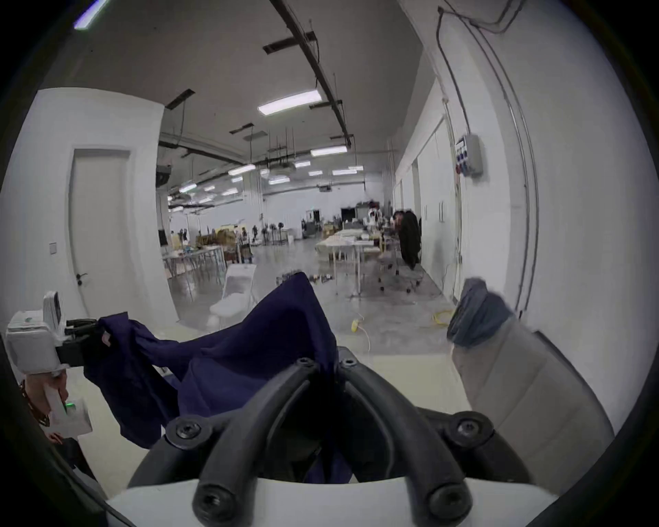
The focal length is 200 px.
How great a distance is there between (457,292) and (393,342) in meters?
1.000

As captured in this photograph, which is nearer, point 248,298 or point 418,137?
point 248,298

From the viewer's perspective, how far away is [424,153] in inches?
107.60

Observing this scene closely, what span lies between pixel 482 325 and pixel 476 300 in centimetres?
9.3

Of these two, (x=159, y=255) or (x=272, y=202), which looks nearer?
(x=159, y=255)

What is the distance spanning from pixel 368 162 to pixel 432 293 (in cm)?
442.1

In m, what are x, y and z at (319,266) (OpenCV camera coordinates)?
(-0.226, 0.054, 4.494)

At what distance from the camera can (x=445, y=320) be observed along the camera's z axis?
6.219ft

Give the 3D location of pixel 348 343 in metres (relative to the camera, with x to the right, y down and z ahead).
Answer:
(0.180, 0.752, 1.746)

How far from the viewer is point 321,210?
5730 mm

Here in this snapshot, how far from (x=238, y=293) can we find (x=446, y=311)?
2390 millimetres

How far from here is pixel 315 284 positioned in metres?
3.401

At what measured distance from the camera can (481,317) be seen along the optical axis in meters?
0.460

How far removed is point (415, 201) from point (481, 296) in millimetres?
3862

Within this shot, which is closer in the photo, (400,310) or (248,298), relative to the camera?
(248,298)

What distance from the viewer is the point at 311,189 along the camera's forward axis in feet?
18.505

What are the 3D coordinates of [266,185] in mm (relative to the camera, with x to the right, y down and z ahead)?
(-2031, -2561, 5809)

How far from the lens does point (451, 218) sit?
6.671 feet

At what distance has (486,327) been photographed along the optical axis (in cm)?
43.1

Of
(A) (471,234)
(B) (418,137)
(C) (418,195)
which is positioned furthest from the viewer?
(C) (418,195)

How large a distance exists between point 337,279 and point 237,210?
4291 mm

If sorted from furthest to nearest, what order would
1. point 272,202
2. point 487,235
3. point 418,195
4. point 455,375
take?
point 272,202 → point 418,195 → point 487,235 → point 455,375

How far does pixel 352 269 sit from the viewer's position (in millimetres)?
4118
